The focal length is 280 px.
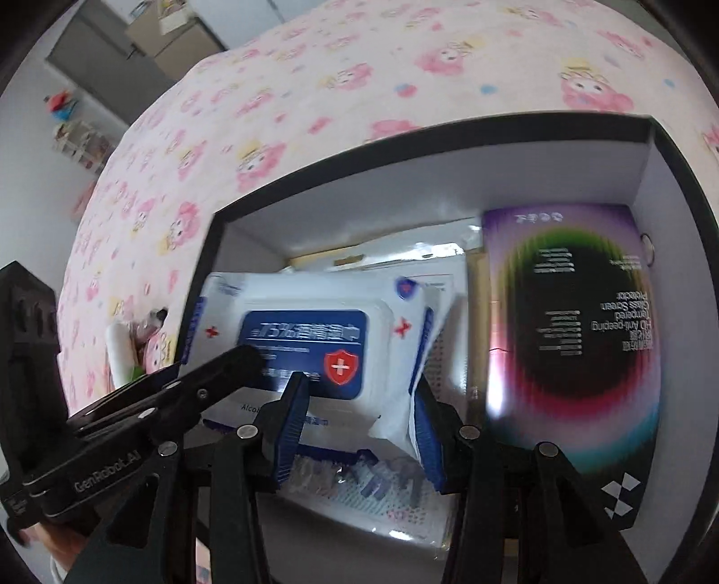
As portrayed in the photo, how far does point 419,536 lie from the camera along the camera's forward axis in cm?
11.1

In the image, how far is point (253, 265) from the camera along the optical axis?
8.85 inches

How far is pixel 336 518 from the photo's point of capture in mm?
138

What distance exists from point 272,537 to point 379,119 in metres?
0.41

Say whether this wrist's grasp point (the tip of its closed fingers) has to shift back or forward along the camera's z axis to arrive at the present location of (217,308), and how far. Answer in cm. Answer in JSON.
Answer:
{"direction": "forward", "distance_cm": 2.5}

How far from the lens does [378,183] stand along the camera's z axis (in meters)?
0.14

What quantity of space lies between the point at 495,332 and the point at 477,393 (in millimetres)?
32

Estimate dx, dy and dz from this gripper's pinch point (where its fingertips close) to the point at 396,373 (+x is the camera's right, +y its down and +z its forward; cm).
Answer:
(1.6, -0.9, -1.6)

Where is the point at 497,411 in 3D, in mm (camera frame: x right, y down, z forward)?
(68, 50, 114)

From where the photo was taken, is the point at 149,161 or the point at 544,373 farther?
the point at 149,161

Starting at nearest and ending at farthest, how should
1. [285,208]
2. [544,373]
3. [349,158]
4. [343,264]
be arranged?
[544,373]
[349,158]
[285,208]
[343,264]

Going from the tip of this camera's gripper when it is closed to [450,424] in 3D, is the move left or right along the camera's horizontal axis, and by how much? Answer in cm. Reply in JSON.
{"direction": "right", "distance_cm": 2.9}

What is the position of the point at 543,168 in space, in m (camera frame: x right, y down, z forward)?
(0.093, -0.069, 0.101)

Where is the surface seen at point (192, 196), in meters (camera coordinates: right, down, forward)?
(-0.255, -0.175, 0.354)

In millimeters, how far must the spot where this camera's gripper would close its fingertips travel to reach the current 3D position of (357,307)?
36

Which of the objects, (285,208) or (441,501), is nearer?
(441,501)

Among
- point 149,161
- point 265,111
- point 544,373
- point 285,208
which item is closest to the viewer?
point 544,373

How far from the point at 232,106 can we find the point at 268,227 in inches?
17.66

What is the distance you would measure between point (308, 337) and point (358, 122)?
0.28 metres

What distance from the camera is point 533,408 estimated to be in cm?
10.5

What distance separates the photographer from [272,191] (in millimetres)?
159

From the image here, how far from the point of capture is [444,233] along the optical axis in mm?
163

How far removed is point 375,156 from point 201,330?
0.14 meters

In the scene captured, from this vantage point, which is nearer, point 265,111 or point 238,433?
point 238,433

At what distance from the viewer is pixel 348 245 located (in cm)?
21.2

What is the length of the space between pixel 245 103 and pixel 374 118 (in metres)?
0.33

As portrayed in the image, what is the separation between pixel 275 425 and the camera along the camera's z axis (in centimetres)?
8.0
